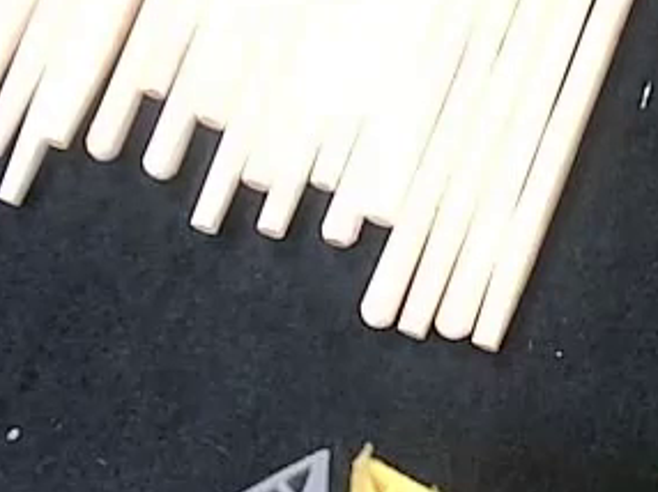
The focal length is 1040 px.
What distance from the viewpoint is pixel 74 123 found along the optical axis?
18.0cm

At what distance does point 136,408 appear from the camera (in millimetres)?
163

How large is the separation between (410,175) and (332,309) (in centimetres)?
2.4

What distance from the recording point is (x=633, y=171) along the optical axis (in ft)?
0.530

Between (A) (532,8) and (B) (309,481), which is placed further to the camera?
(A) (532,8)

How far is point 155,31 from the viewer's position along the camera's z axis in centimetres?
18.2

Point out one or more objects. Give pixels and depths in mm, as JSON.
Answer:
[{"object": "wooden chopsticks", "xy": [348, 14], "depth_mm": 177}]

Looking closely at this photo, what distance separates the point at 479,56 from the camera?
6.71 inches

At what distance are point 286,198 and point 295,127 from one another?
0.48 inches

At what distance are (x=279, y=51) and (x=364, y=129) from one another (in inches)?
0.81

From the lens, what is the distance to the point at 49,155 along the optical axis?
0.181 metres

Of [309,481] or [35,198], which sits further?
[35,198]

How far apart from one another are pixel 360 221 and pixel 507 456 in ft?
0.141

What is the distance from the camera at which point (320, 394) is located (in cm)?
15.9

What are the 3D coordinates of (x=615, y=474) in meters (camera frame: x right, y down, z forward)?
(0.041, 0.033, 0.147)

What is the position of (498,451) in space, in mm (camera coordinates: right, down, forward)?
(25, 30, 151)

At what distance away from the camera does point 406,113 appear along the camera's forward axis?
0.555 feet
